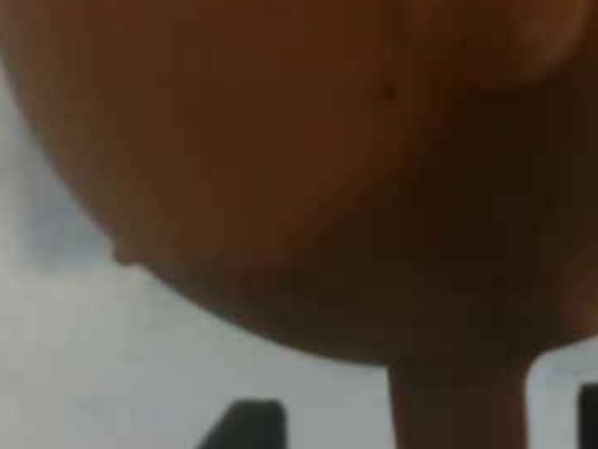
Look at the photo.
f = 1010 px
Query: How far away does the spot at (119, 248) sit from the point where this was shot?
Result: Roughly 6.3 inches from the viewpoint.
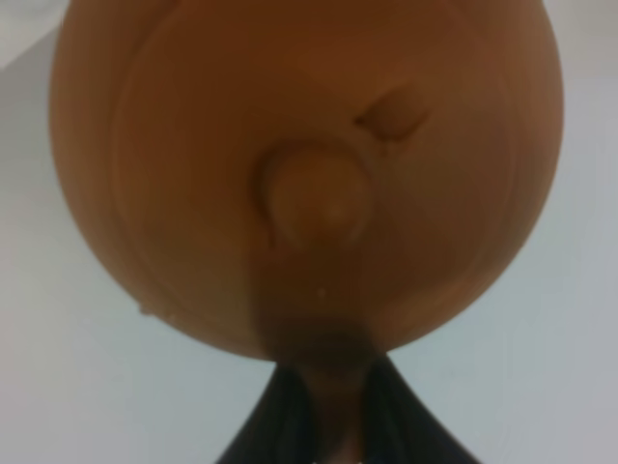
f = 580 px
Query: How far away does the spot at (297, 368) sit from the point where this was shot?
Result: Roughly 4.3 inches from the viewpoint.
